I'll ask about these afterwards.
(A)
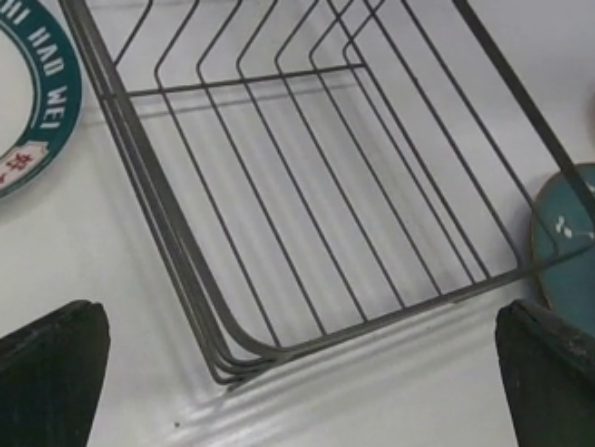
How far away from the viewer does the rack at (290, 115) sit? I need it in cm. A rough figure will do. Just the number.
51
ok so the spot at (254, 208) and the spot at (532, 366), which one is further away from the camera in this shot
spot at (254, 208)
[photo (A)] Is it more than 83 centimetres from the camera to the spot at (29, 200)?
no
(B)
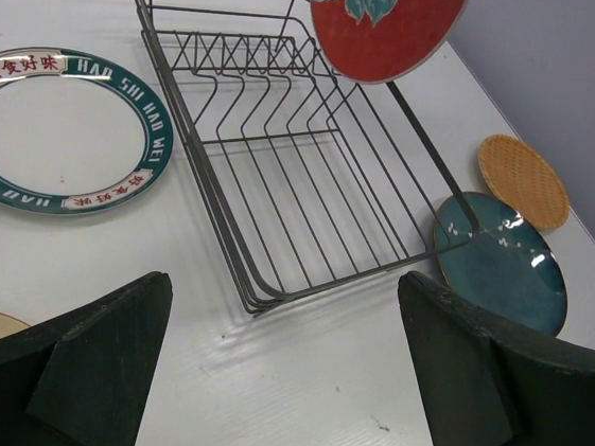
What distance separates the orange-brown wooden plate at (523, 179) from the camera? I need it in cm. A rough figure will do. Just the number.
67
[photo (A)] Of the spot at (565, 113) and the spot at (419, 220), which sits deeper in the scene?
spot at (565, 113)
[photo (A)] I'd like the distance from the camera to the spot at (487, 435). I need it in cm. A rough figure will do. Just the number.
44
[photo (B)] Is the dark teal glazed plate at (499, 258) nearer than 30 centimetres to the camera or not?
no
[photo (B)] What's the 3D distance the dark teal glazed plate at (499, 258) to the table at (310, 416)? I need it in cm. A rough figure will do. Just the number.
34
